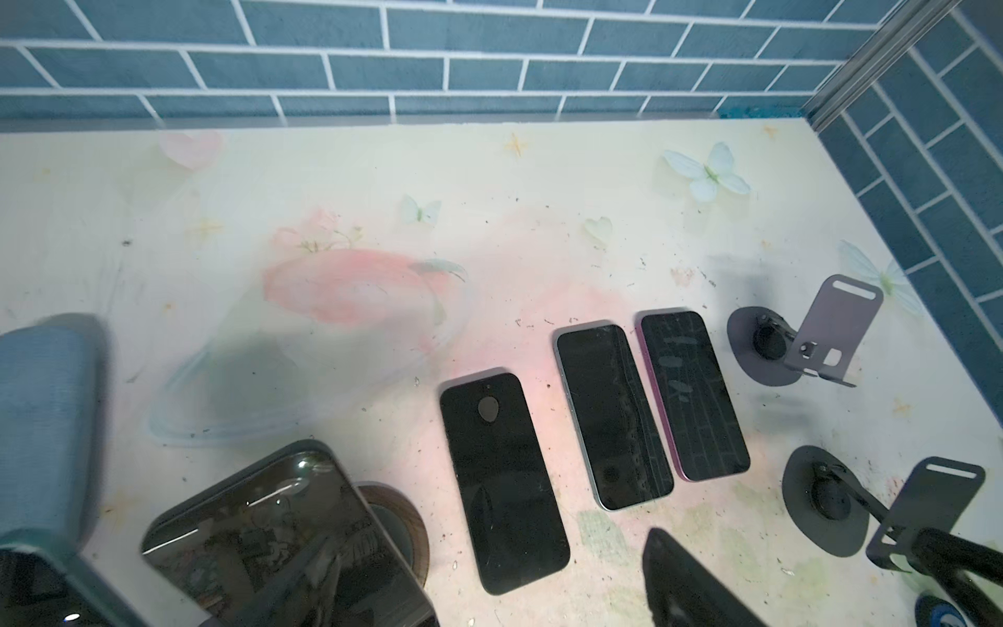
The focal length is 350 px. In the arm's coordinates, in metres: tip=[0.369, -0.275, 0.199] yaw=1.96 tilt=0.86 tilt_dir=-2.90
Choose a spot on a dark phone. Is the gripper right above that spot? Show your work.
Dark phone: at (260, 537)
Where the gripper would land: (441, 512)
Error right in the image ≈ -0.082 m
Error up in the image ≈ -0.002 m
Image right, in the arm's axes = (cos(yaw), sin(yaw)) = (cos(1.96), sin(1.96)) = (-0.379, 0.925)
Image up, in the arm's axes = (-sin(yaw), cos(yaw)) = (-0.925, -0.379)
Move = error right × image right + error up × image up = -0.082 × (-0.379, 0.925) + (-0.002) × (-0.925, -0.379) = (0.033, -0.075) m
Goal = tip + move = (0.369, -0.275) + (0.033, -0.075) = (0.402, -0.350) m
Length of the move = √(0.033² + (-0.075)²) = 0.082 m
Lined up (within 0.02 m)? 0.082 ≥ 0.02, so no
